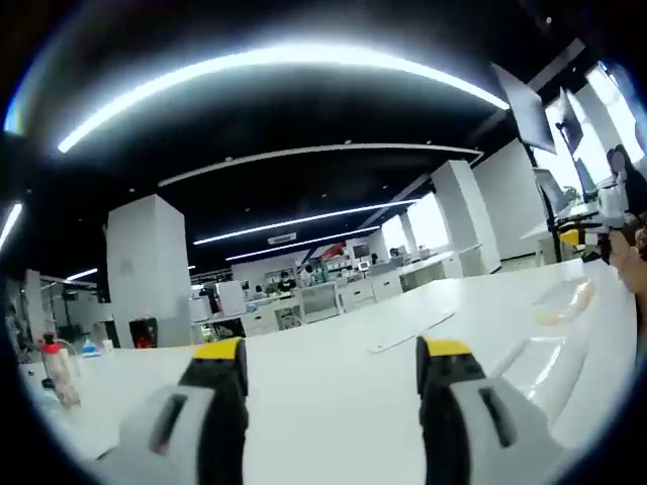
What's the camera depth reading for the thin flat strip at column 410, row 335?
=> Approximately 0.52 meters.
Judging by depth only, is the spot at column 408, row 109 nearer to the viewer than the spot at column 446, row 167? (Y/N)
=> Y
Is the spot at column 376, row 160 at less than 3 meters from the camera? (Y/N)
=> N
